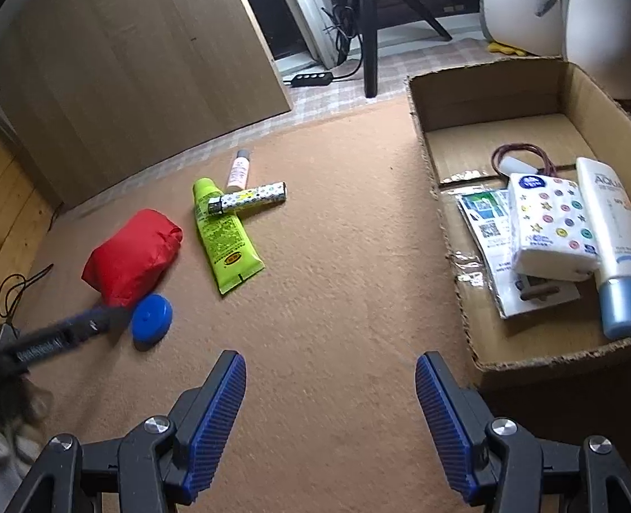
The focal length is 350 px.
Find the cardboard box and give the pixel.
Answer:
[452,237]

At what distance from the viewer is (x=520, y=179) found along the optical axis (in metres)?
0.204

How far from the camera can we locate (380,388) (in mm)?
207

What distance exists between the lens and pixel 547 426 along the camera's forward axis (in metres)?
0.151

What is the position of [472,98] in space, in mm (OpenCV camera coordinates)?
(146, -150, 279)

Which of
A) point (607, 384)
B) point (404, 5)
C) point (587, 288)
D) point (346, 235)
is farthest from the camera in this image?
point (404, 5)

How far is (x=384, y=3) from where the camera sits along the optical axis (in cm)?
43.7

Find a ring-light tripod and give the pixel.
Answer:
(369, 11)

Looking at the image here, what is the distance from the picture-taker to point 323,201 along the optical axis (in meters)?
0.319

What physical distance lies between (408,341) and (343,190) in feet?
0.515

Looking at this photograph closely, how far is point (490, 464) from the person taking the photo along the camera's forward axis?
0.062 m

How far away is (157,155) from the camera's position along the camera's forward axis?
0.520m

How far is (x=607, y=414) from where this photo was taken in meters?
0.136

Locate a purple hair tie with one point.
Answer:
(524, 153)

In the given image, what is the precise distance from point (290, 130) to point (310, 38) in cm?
18.7

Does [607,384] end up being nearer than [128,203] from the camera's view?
Yes

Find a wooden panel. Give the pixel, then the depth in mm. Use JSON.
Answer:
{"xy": [130, 34], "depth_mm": 372}

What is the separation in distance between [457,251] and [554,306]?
8.0 cm

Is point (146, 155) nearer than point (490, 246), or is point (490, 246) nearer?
point (490, 246)

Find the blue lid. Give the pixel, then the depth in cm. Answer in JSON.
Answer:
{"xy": [151, 319], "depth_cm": 30.6}

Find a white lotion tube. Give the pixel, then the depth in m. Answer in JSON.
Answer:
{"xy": [615, 243], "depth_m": 0.153}

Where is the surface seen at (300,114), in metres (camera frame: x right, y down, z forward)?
(-0.021, -0.189, 0.436)

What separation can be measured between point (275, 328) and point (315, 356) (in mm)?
43
